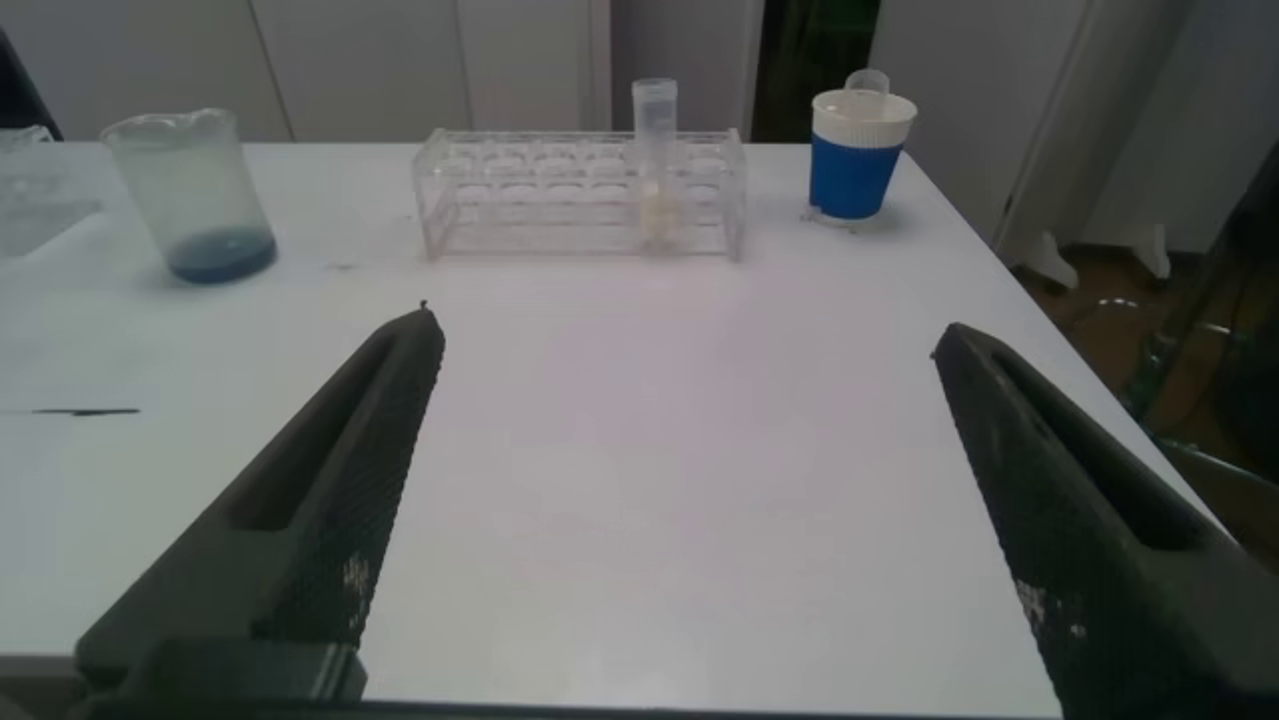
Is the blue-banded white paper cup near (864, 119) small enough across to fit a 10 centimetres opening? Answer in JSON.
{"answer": true}
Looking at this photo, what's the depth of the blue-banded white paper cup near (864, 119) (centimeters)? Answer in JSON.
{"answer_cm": 49.3}
